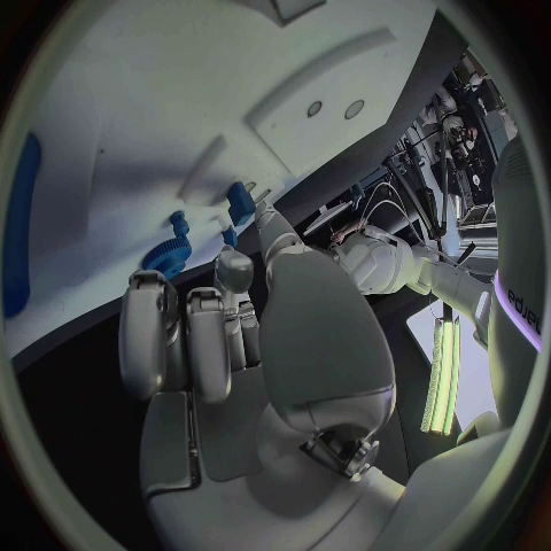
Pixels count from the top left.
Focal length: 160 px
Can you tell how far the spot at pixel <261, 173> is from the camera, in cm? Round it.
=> Around 13cm.
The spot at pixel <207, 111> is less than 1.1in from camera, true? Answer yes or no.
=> No.
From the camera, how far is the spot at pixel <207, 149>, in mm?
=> It's 79mm away.
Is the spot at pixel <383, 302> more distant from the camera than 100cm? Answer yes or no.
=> Yes.
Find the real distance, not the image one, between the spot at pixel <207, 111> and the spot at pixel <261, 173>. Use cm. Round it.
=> It's about 8cm.
